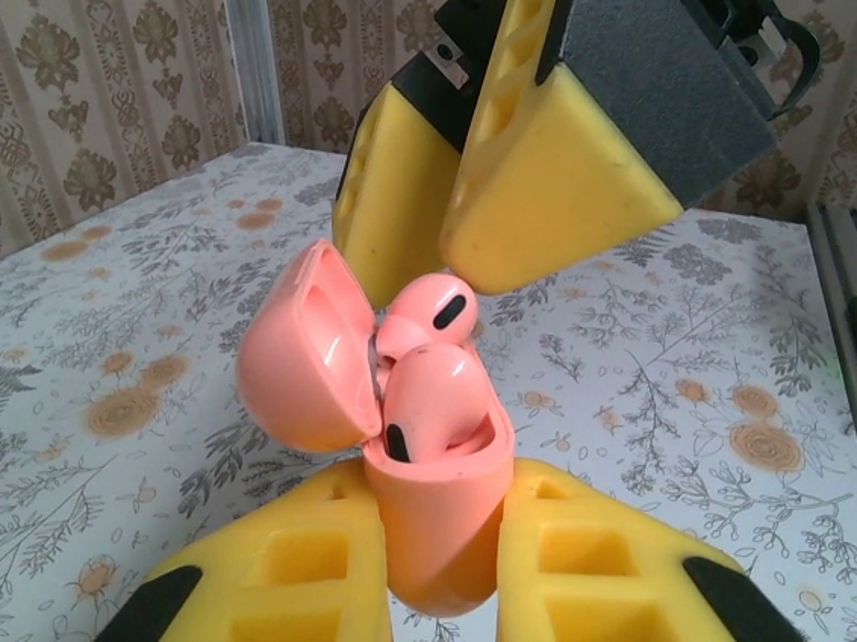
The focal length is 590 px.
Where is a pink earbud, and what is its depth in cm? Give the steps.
Pixel: (436, 392)
Opposite edges: (383, 403), (488, 403)
Size in pixels = 488 - 383 = 105 px
True size ≈ 1.5 cm
Distance from the camera = focal length * true size / size in pixels = 590 * 1.5 / 105 = 8.4 cm
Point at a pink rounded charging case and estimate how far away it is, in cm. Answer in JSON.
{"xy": [306, 388], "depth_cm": 6.9}
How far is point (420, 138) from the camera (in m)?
0.171
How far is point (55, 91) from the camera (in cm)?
61.0
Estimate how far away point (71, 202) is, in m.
0.651
